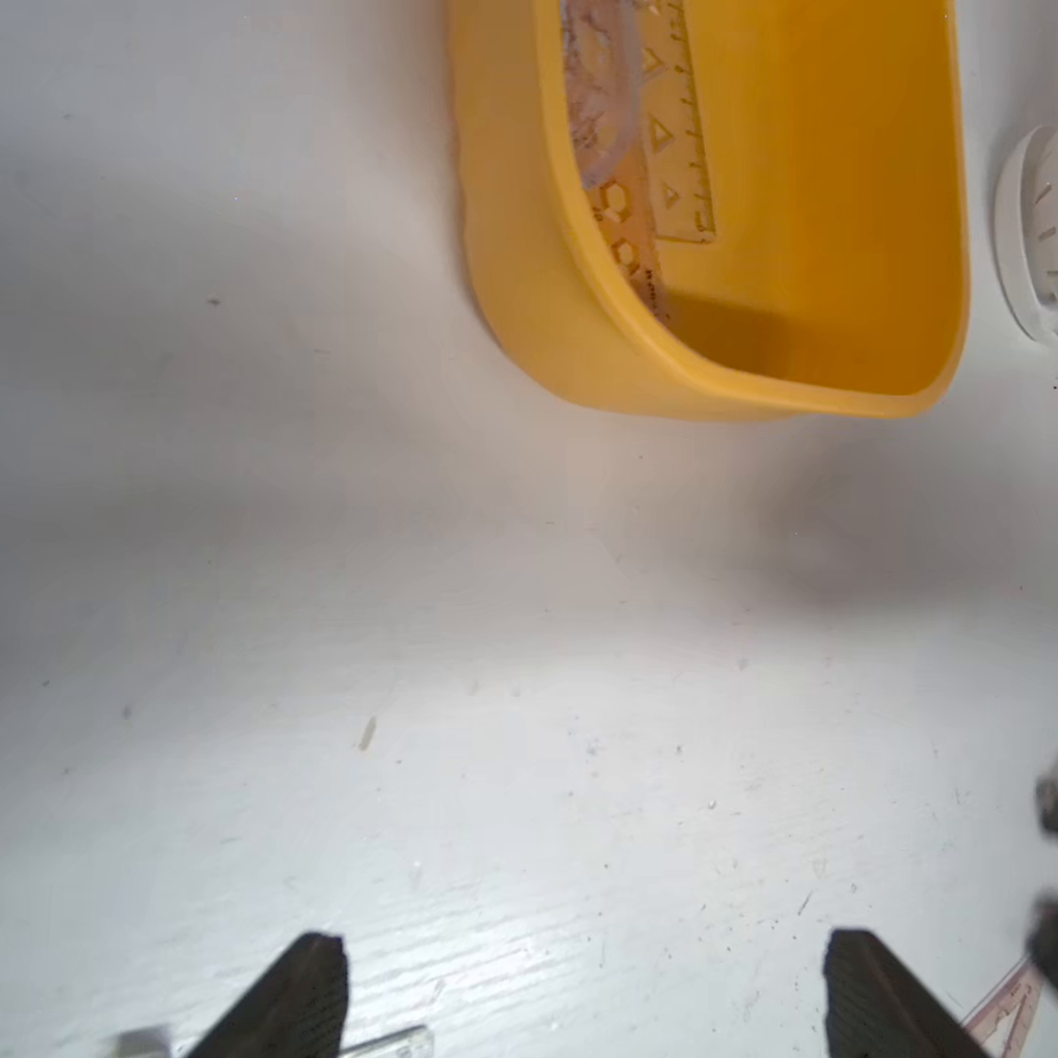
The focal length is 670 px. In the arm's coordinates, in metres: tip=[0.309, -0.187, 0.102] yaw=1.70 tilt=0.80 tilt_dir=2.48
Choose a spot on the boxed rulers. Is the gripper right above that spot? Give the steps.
Boxed rulers: at (636, 155)
Where the gripper would land: (377, 812)
Offset right in the image ≈ 0.080 m
Offset up in the image ≈ 0.190 m
Image right, in the arm's axes = (cos(yaw), sin(yaw)) = (cos(1.70), sin(1.70)) = (-0.129, 0.992)
Image up, in the arm's axes = (-sin(yaw), cos(yaw)) = (-0.992, -0.129)
Move = offset right × image right + offset up × image up = 0.080 × (-0.129, 0.992) + 0.190 × (-0.992, -0.129) = (-0.199, 0.055) m
Target = tip + move = (0.309, -0.187) + (-0.199, 0.055) = (0.110, -0.132) m
Length of the move = √((-0.199)² + 0.055²) = 0.206 m
Lined up (within 0.02 m)? 0.206 ≥ 0.02, so no
